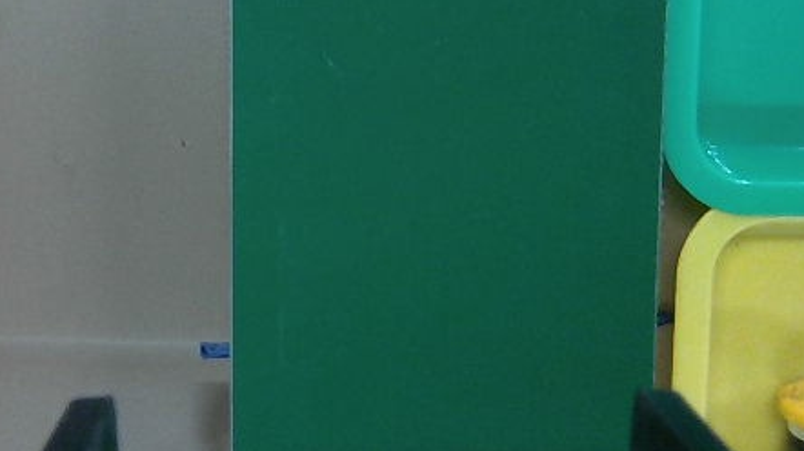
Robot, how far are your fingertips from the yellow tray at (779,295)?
27.9 centimeters
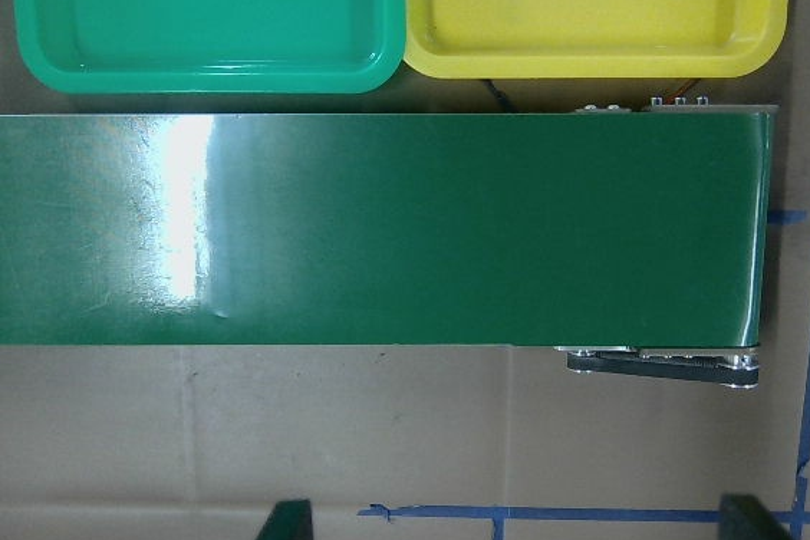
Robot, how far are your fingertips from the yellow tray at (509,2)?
39.1 centimeters
